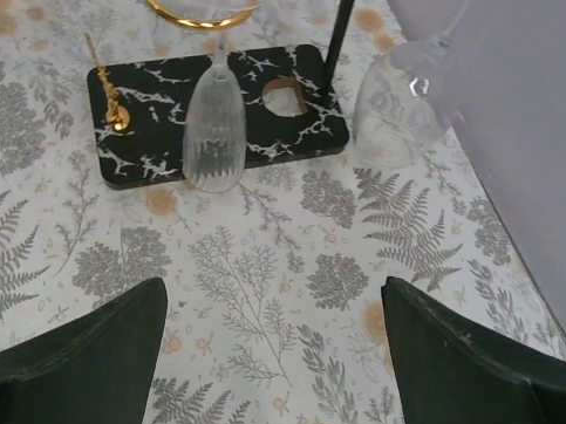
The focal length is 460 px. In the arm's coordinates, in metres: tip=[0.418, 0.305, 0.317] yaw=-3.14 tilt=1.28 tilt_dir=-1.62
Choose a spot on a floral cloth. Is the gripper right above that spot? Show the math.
Floral cloth: pixel (275, 403)
Spot straight below the gripper: (223, 376)
Error right in the image ≈ 0.048 m
Error up in the image ≈ -0.023 m
Image right, in the arm's axes = (cos(yaw), sin(yaw)) = (cos(-3.14), sin(-3.14)) = (-1.000, -0.002)
Image up, in the arm's axes = (-sin(yaw), cos(yaw)) = (0.002, -1.000)
Move = error right × image right + error up × image up = 0.048 × (-1.000, -0.002) + (-0.023) × (0.002, -1.000) = (-0.048, 0.023) m
Goal = tip + move = (0.418, 0.305) + (-0.048, 0.023) = (0.370, 0.328) m
Distance to move = √((-0.048)² + 0.023²) = 0.053 m
Lined up (within 0.02 m)? 0.053 ≥ 0.02, so no
